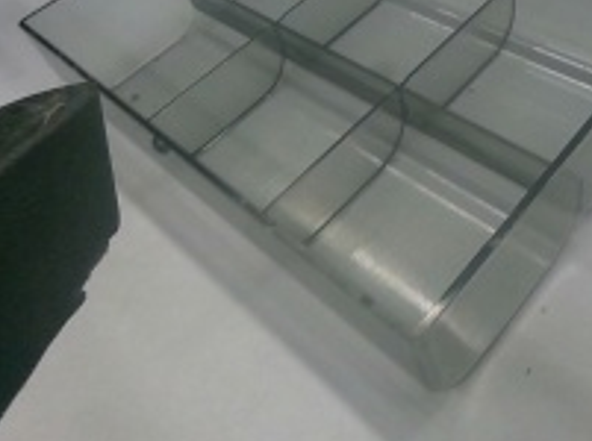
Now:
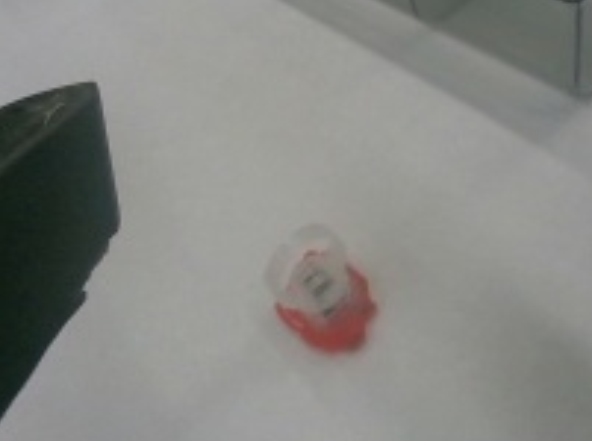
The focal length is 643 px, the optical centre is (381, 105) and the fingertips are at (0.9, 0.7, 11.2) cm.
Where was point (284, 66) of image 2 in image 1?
[118, 302]
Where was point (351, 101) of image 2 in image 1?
[187, 364]
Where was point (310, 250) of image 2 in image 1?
out of view
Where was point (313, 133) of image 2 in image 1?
[137, 414]
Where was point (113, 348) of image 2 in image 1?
out of view
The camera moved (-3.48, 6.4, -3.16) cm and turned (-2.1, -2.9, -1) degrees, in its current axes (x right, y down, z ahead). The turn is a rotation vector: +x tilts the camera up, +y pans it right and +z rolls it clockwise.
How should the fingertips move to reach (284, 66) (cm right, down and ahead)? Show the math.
Match in image 1: (118, 302)
Lens distortion: small
Corrected for the turn = (118, 302) rotated by (2.1, 2.9, 1) degrees = (155, 269)
Disparity in y = 269 - 66 = 203 px
Pixels from centre = 269 - 105 = 164 px
Depth = (focal length * move down - pixels from centre * move ahead) / disparity = (643 * 6.4 - 164 * (-3.16)) / 203 = (4115.2 - (-518.24)) / 203 = 4633.44 / 203 = 22.8 cm
Right of the camera = (x - centre x) * depth / focal length = (284 - 381) * 22.8 / 643 = -3.4 cm
Down from the camera = (y - centre y) * depth / focal length = (66 - 105) * 22.8 / 643 = -1.4 cm
Offset = (right, down, depth) - fingertips = (-3.4, -1.4, 22.8) - (0.9, 0.7, 11.2) = (-4.3, -2.1, 11.6) cm
Between the fingers? no
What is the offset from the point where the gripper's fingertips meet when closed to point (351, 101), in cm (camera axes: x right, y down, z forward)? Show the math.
Match in image 1: (187, 364)
Lens distortion: small
Corrected for the turn = (187, 364) rotated by (2.1, 2.9, 1) degrees = (220, 331)
Disparity in y = 331 - 101 = 230 px
Pixels from centre = 331 - 105 = 226 px
Depth = (focal length * move down - pixels from centre * move ahead) / disparity = (643 * 6.4 - 226 * (-3.16)) / 230 = (4115.2 - (-714.16)) / 230 = 4829.36 / 230 = 21.0 cm
Right of the camera = (x - centre x) * depth / focal length = (351 - 381) * 21.0 / 643 = -1.0 cm
Down from the camera = (y - centre y) * depth / focal length = (101 - 105) * 21.0 / 643 = -0.1 cm
Offset = (right, down, depth) - fingertips = (-1.0, -0.1, 21.0) - (0.9, 0.7, 11.2) = (-1.9, -0.8, 9.8) cm
Between the fingers? no
